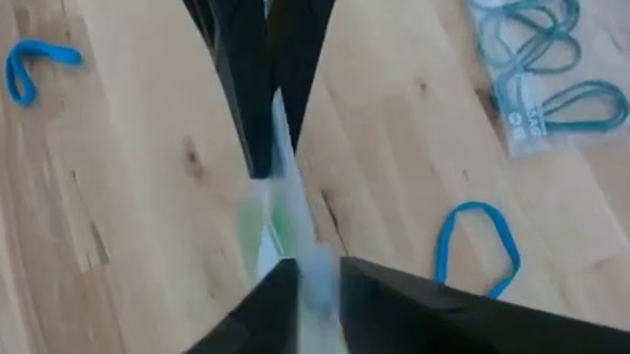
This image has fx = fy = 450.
I want to know how far the table at column 476, row 244 is from the camera. Measure in centimeters. Return JSON.
Answer: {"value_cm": 26.8}
Less than 10 centimeters between the lens and the point at column 611, row 265? Return JSON.
Answer: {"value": false}
what's the real distance the table at column 476, row 244 to the point at column 550, row 251
Measure in centimeters. Return JSON.
Answer: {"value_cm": 4.3}
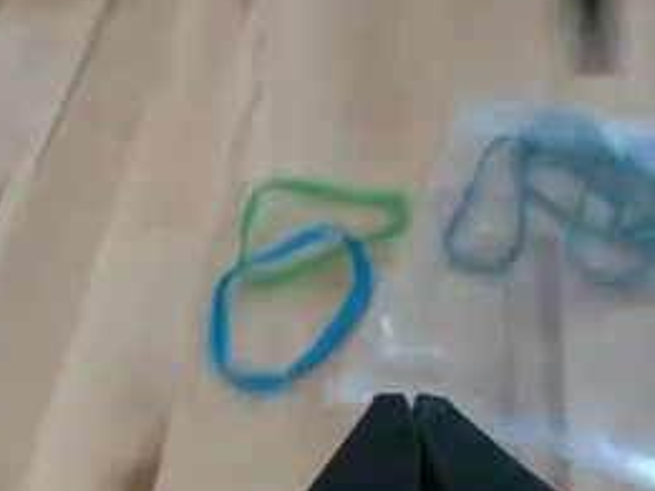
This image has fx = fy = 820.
I want to know how far the point at column 615, row 235 is from the camera. Measure in centimeters. Return JSON.
Answer: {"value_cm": 30.1}
Less than 70 centimeters between the lens and the point at column 86, row 99? Return JSON.
Answer: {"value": true}
what's the real distance the point at column 303, row 270 to the point at column 615, row 235
Measure in centimeters. Return JSON.
Answer: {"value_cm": 11.6}
